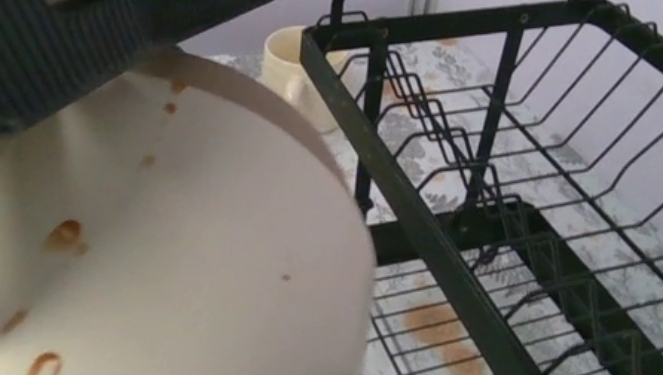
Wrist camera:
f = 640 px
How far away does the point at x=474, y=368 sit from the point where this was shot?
Approximately 49.8 cm
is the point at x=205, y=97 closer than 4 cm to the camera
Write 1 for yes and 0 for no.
0
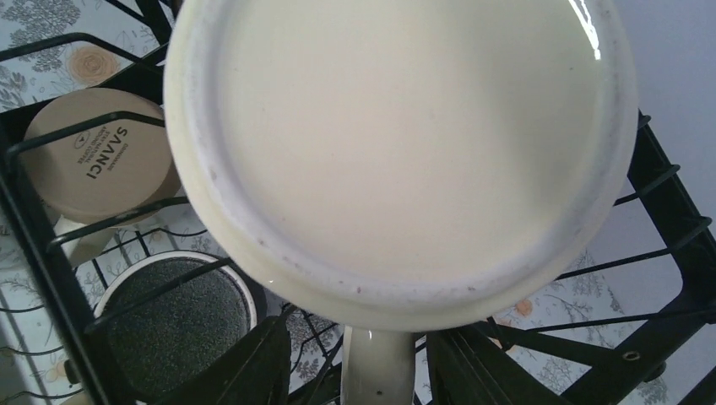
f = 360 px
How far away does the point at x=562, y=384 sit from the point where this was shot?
Approximately 38.2 cm
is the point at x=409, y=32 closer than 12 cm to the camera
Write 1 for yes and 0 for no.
1
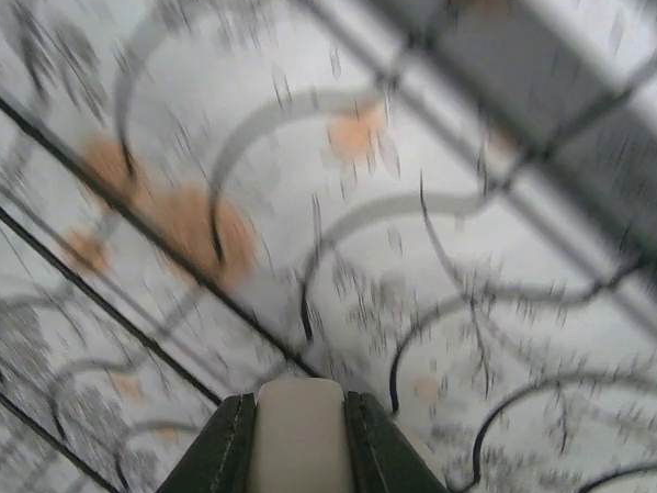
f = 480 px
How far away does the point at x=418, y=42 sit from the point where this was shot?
Approximately 12.7 cm
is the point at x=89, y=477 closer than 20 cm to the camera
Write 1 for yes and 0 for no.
0
